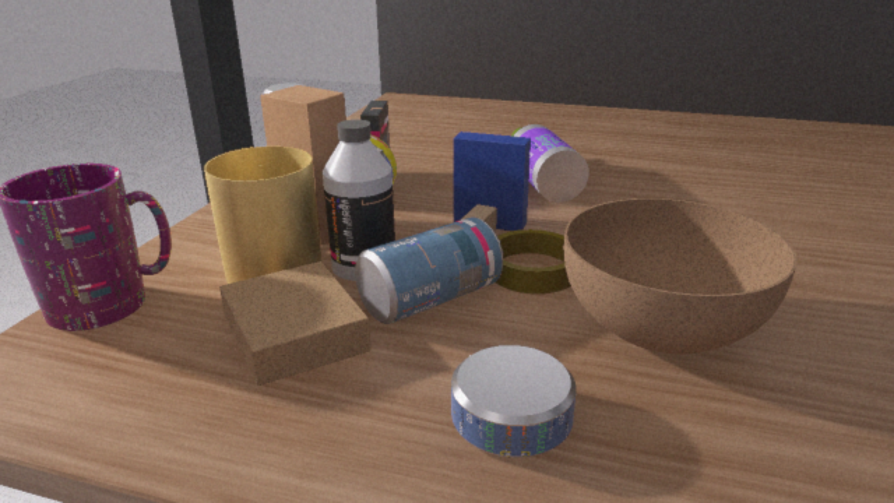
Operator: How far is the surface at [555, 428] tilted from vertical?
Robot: 0°.
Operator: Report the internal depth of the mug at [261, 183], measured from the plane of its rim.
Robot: 11.0 centimetres.
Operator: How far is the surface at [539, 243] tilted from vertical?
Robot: 0°.
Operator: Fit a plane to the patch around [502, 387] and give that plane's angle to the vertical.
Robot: 90°.
